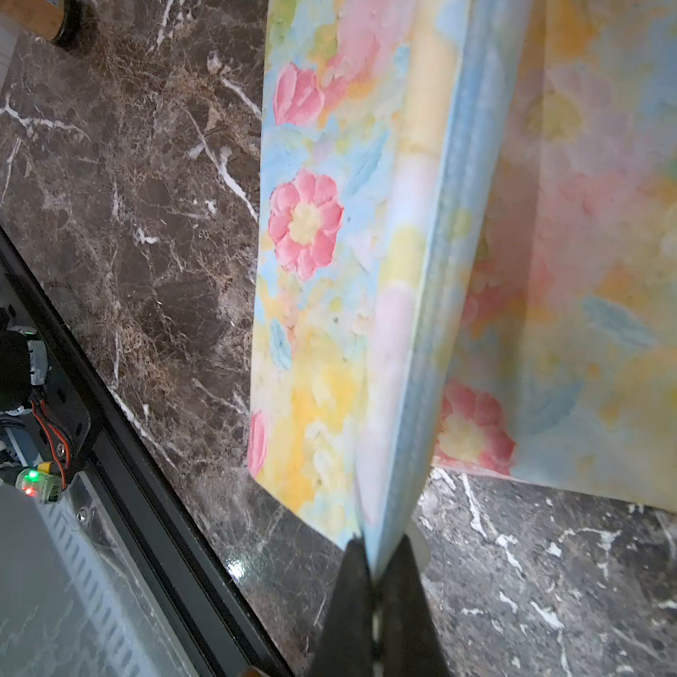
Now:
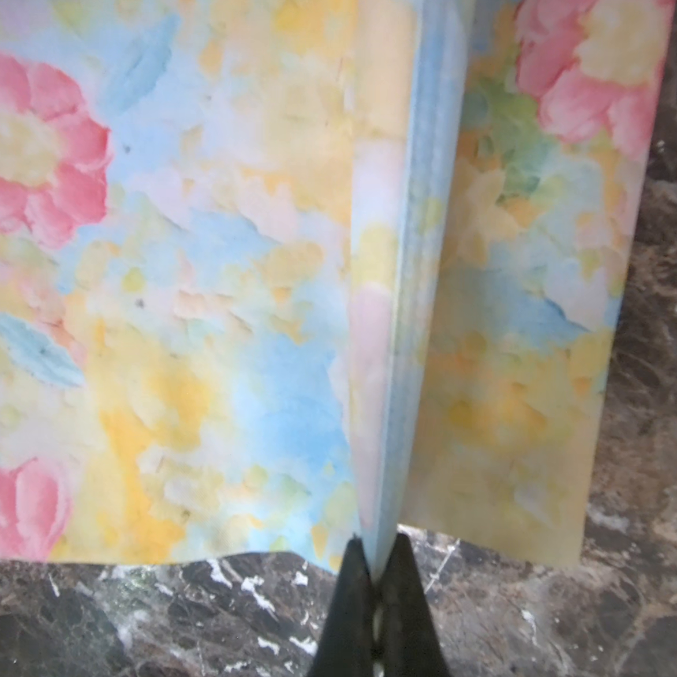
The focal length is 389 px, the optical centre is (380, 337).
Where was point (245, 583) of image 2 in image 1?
[500, 538]
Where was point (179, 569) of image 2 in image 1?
[445, 509]
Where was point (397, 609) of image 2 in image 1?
on the gripper
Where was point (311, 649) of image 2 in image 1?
[549, 618]
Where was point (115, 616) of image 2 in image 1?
hidden
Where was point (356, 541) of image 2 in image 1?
on the gripper
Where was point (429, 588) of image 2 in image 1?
out of view
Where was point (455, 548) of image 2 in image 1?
out of view
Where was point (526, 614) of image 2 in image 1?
out of view
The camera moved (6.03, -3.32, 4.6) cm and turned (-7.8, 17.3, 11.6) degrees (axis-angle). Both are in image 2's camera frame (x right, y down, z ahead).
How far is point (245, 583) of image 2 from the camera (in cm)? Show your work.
In image 1: (500, 538)
Lens distortion: small, but non-square pixels can throw off triangulation
Depth ≈ 14.1 cm
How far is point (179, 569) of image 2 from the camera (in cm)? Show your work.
In image 1: (445, 509)
Lens distortion: small, but non-square pixels can throw off triangulation
Depth ≈ 14.3 cm
